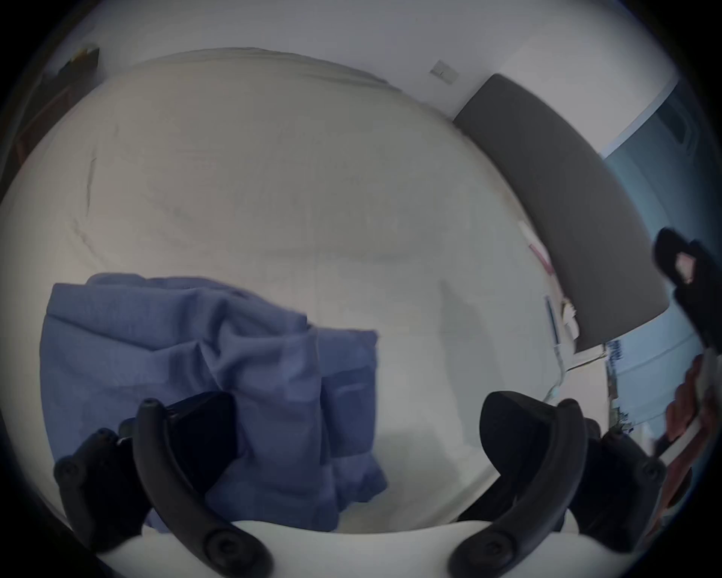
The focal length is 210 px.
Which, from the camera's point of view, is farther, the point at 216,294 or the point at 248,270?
the point at 248,270

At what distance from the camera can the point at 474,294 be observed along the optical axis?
11.72 inches

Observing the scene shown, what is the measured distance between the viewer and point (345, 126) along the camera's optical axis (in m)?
0.316

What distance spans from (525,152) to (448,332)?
1078 mm

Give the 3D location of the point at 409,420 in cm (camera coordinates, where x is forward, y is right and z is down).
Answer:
(17.1, 4.4, 12.0)

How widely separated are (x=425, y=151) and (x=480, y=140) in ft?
2.661

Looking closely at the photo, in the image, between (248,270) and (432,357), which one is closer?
(248,270)

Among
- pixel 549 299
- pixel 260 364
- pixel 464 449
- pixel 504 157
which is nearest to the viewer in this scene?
pixel 260 364

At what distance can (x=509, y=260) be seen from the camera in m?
0.460

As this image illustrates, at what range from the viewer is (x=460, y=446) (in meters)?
0.184

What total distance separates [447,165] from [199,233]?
1.934 ft

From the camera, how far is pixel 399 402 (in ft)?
0.572

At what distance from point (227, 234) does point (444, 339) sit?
245mm

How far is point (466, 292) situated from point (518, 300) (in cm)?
23.2

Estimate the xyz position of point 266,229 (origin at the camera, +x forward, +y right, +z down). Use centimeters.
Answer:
(17.6, -8.6, -5.4)

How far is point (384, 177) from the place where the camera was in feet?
0.979

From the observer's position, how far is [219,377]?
108 mm

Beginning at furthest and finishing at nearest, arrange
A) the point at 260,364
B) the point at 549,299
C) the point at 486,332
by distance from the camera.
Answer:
the point at 549,299 → the point at 486,332 → the point at 260,364

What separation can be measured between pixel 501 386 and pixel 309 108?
22.53 inches

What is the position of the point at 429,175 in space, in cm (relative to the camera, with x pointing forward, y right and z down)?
(39.1, 14.1, -23.7)

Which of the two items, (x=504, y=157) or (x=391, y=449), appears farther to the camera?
(x=504, y=157)

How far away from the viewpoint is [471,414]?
0.209 meters

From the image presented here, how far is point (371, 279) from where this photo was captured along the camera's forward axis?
21.2cm
